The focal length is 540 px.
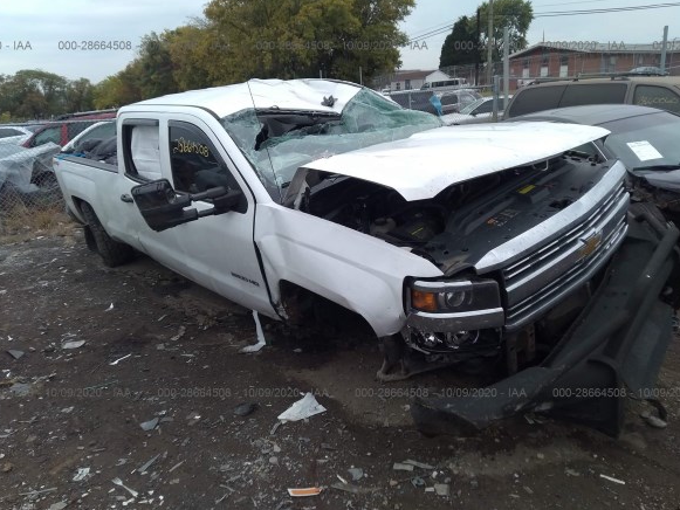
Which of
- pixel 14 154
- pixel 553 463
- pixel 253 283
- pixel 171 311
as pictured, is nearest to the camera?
pixel 553 463

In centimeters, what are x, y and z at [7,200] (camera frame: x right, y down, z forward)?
(-603, -99, 985)

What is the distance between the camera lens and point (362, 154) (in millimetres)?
3070

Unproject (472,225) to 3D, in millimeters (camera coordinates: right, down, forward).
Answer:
(682, -154, 2769)

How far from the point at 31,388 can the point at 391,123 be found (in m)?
3.42

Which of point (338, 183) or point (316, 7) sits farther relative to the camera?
point (316, 7)

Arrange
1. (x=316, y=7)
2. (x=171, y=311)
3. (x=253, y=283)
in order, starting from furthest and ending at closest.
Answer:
(x=316, y=7)
(x=171, y=311)
(x=253, y=283)

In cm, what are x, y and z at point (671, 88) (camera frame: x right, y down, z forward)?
(457, -230, 736)

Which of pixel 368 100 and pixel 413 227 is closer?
pixel 413 227

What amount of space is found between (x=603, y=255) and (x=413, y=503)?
1.72m

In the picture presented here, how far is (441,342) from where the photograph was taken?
2.56 meters

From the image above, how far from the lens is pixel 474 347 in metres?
2.57

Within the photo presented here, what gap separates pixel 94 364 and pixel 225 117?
2.19m

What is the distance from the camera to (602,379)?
2.45 meters

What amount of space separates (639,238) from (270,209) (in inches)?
91.2

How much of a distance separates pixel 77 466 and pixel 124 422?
0.40 m

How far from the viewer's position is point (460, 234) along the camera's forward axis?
2.70m

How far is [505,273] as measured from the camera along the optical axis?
8.08 ft

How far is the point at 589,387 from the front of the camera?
2.47 meters

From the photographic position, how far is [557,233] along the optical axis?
2668 mm

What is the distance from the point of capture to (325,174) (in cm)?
312

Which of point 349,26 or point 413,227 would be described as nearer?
point 413,227

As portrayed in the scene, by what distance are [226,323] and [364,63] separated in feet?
112
